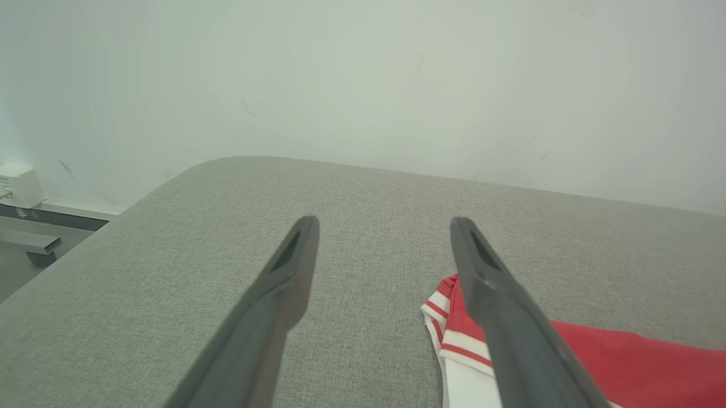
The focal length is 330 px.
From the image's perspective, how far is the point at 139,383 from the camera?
199 mm

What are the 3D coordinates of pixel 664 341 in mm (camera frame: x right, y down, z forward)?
(213, 98, 219)

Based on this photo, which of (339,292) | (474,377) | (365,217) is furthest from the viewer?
(365,217)

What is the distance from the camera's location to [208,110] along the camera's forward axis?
657 millimetres

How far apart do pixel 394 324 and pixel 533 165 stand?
0.523 m

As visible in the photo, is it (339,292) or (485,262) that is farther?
(339,292)

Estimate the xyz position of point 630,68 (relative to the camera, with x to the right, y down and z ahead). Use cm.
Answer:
(45.5, -23.0, 52.0)

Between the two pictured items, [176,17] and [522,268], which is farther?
[176,17]

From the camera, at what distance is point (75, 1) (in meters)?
0.585

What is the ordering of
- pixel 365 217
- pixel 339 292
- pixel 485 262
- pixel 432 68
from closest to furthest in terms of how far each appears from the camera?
1. pixel 485 262
2. pixel 339 292
3. pixel 365 217
4. pixel 432 68

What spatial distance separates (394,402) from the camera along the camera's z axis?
0.635ft

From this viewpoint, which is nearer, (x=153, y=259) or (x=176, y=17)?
(x=153, y=259)

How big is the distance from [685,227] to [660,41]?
330 millimetres

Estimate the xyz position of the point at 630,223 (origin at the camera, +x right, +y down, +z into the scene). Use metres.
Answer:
(0.319, 0.024, 0.373)

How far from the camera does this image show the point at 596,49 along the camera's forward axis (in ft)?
1.683

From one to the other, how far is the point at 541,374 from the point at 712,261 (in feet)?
1.360

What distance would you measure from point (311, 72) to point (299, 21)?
0.086m

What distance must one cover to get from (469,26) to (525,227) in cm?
36.6

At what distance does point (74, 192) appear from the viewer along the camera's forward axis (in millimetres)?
807

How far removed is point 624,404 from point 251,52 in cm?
67.0

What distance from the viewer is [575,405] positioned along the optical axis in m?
0.056

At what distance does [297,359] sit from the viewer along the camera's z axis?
213 millimetres

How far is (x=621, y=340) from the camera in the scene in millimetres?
217
